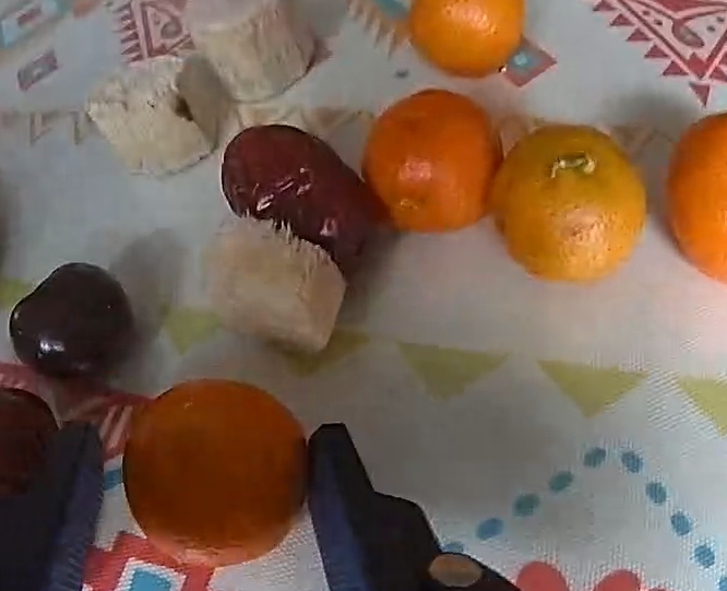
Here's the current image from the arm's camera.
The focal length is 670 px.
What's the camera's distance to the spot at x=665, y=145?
Looks like 6.5 inches.
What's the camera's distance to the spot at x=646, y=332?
Looks like 5.4 inches.
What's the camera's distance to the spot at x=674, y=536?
Looks like 4.5 inches.
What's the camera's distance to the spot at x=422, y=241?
Looks like 6.3 inches.
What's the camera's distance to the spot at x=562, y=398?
Looks like 5.3 inches.
